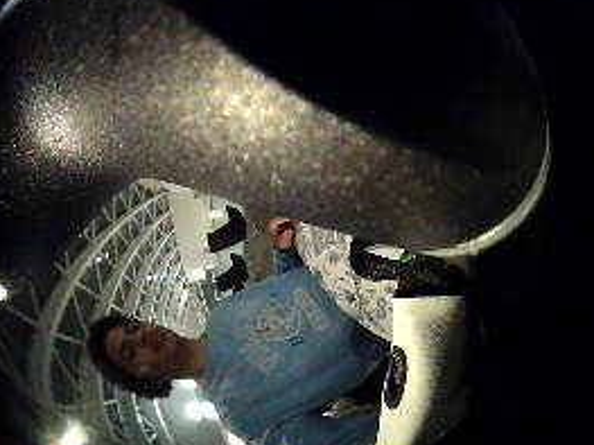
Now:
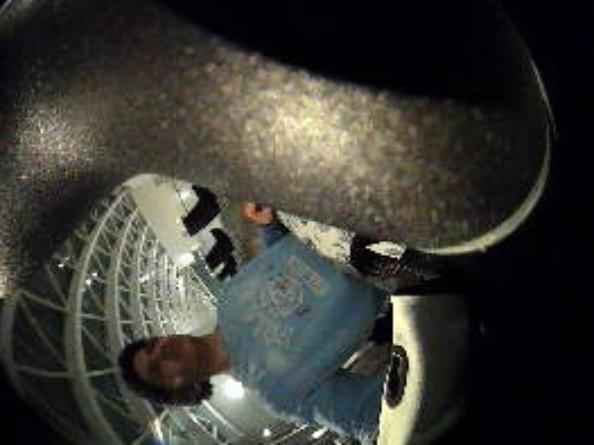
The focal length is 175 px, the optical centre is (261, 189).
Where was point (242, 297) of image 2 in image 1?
[238, 313]
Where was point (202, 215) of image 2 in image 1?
[227, 236]
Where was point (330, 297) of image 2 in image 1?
[328, 334]
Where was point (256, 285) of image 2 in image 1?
[255, 306]
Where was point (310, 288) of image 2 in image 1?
[310, 321]
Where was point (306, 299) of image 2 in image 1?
[302, 331]
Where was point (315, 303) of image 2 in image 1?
[310, 337]
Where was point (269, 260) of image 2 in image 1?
[276, 287]
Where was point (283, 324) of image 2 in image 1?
[273, 349]
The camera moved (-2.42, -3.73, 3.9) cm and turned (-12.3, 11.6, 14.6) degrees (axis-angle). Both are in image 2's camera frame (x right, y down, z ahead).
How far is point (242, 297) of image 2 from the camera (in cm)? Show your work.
In image 1: (238, 313)
Lens distortion: too large to triangulate
Depth by eye ~ 45.2 cm
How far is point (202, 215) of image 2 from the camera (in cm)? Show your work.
In image 1: (227, 236)
Lens distortion: small
With the camera's turn undone = (227, 236) rotated by (12.3, -11.6, -14.6) degrees = (199, 211)
Shift in y = 211 - 215 = -4 px, too small to triangulate
Depth by eye ~ 339.0 cm
